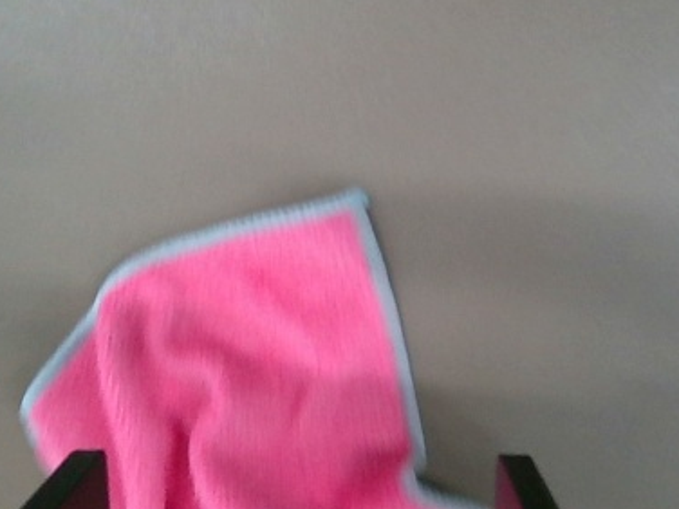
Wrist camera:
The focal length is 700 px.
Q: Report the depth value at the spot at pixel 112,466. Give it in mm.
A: 267
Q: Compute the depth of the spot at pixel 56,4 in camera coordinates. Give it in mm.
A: 244
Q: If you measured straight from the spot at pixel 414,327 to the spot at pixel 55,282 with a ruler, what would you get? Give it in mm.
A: 137
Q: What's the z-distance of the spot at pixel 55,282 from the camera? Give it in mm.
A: 266
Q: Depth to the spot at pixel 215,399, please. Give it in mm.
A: 263
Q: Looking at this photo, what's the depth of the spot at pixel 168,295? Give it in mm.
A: 261
